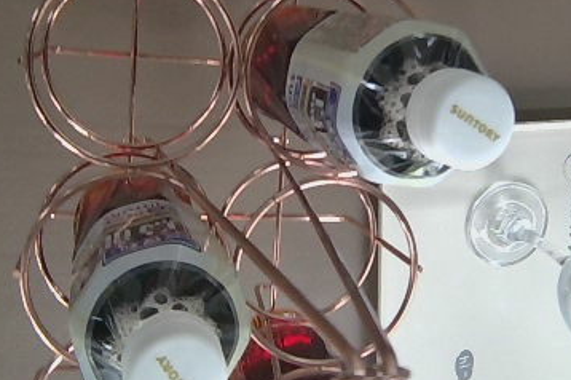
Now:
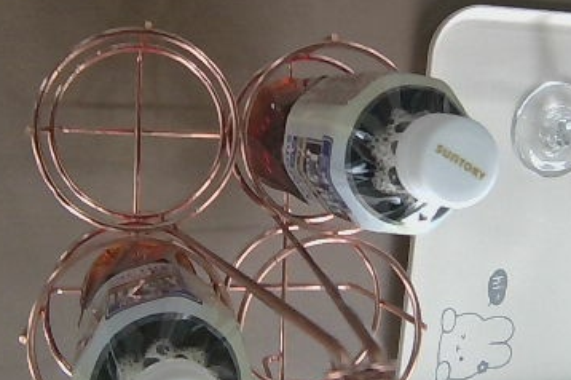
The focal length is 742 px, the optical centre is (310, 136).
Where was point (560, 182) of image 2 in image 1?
[515, 272]
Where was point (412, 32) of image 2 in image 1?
hidden
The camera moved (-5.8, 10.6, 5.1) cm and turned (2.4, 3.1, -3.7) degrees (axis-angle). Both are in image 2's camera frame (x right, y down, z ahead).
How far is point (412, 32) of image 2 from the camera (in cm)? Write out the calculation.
In image 1: hidden, so can't triangulate
Depth ≈ 49.1 cm
